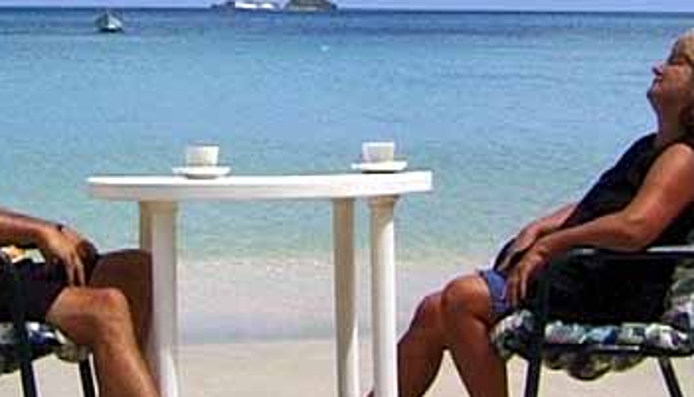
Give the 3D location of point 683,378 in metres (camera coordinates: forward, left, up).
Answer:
(6.22, -1.03, -0.55)

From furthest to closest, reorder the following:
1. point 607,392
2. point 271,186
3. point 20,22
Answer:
1. point 20,22
2. point 607,392
3. point 271,186

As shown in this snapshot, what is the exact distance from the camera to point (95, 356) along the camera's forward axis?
14.0ft

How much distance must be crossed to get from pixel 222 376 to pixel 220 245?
12.1 ft

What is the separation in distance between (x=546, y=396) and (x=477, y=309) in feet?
4.70

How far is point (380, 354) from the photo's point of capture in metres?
4.43

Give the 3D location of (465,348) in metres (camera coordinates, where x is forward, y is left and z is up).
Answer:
(4.44, -0.26, -0.33)

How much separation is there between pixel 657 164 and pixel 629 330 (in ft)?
1.19

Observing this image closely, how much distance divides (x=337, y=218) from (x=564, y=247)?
0.71 m

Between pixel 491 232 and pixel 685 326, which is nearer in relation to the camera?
pixel 685 326

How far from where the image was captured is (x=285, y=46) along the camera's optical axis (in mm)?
46498

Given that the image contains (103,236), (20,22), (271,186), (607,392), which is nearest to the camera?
(271,186)

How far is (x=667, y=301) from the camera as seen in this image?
4.42 meters

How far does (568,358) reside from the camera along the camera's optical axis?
439 centimetres

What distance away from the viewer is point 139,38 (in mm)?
52549

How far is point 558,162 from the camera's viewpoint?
15.9 metres

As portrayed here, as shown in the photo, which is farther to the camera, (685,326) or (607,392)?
(607,392)

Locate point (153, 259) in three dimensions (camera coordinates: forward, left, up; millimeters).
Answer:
(4329, 415, -131)

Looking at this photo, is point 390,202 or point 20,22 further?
point 20,22

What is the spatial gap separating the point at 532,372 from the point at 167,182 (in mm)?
876

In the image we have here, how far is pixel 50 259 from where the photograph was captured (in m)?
4.33

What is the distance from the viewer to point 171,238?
4319 millimetres

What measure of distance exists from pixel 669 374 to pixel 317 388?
147 cm
